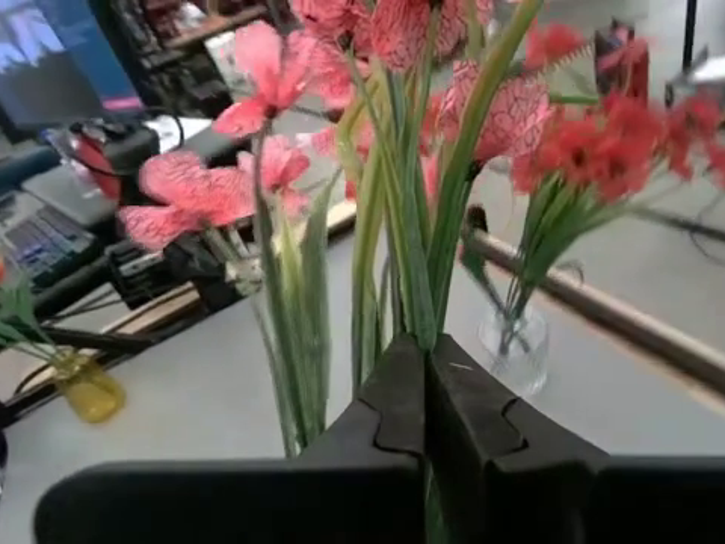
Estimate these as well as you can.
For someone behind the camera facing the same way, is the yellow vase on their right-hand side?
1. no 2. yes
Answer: 1
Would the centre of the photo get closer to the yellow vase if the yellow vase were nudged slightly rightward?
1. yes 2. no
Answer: 1
